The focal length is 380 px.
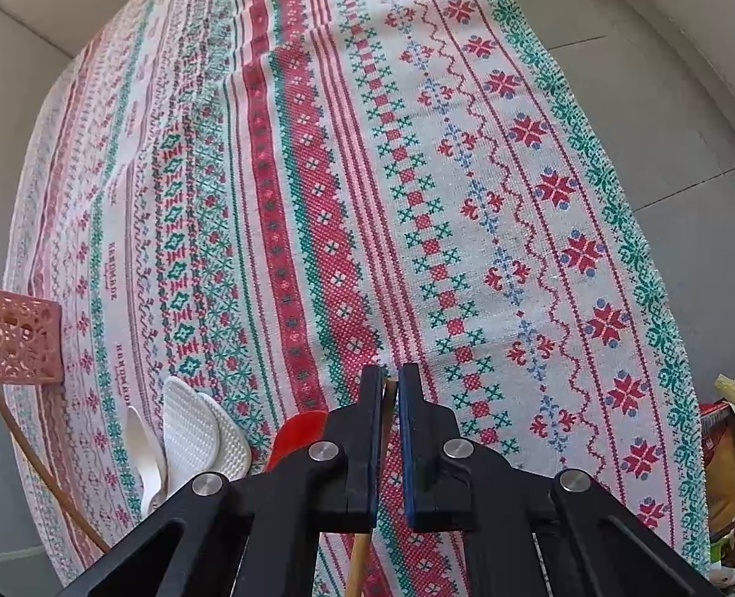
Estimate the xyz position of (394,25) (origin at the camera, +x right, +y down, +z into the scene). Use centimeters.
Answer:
(1.2, -14.8, 16.4)

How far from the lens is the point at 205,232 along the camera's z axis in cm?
19.0

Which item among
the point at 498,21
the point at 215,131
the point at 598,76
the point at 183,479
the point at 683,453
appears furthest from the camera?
the point at 598,76

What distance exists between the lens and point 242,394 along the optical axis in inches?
6.65

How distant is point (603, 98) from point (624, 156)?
10.1 centimetres

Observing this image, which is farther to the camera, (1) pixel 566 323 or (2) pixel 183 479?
(2) pixel 183 479

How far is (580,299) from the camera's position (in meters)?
0.126

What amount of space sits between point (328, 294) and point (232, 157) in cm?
10.2

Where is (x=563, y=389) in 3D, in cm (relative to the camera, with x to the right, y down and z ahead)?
(7.3, 3.5, 12.5)

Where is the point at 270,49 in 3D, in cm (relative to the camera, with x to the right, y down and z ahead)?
(-6.7, -16.3, 20.4)

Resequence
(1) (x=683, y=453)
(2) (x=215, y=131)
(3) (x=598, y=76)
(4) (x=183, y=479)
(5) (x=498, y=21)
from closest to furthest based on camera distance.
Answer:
(1) (x=683, y=453), (5) (x=498, y=21), (4) (x=183, y=479), (2) (x=215, y=131), (3) (x=598, y=76)

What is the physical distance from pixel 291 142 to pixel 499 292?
0.410 ft

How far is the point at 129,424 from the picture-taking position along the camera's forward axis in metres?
0.180

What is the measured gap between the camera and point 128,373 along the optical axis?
20.1 cm

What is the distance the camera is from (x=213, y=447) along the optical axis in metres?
0.164

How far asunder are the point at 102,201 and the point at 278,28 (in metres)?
0.183

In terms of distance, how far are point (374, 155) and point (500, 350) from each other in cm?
10.0

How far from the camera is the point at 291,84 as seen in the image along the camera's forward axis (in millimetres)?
184

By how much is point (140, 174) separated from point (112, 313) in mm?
96

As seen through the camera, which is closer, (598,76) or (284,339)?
(284,339)

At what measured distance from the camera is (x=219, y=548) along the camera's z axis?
0.191 feet

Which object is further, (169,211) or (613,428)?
(169,211)

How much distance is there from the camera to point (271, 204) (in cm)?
17.7
